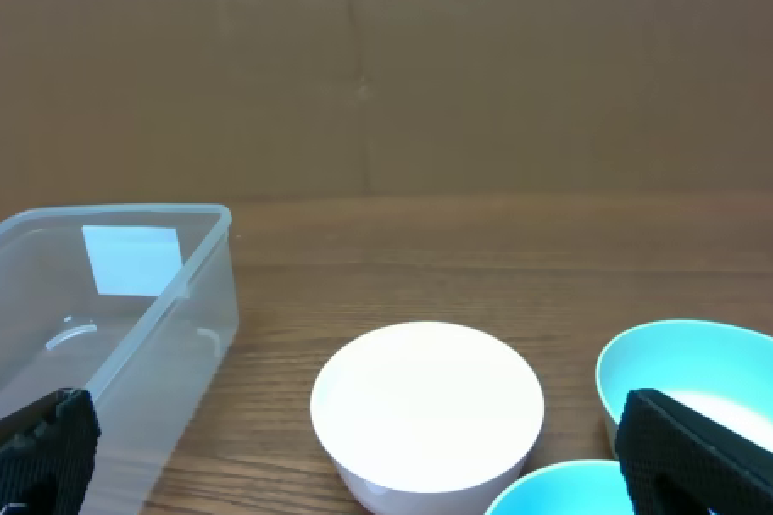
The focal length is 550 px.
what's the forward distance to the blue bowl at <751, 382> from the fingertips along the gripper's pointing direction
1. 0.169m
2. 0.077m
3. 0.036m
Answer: 1
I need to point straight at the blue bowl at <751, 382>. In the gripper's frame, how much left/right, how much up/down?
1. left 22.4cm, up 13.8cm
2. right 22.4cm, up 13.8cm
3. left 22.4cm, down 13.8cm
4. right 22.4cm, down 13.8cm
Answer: 4
